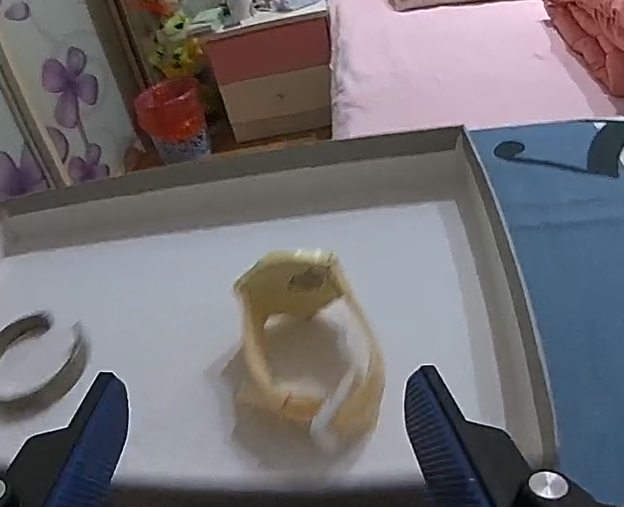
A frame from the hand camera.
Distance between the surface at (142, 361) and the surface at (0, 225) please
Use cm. Roughly 19.4 centimetres.
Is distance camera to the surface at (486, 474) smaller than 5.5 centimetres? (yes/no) No.
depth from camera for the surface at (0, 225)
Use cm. Roughly 35.6 centimetres.
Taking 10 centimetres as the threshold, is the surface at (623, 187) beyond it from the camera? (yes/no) Yes.
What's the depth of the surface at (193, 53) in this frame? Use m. Roughly 1.975 metres.
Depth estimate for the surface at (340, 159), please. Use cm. Roughly 31.6 centimetres.
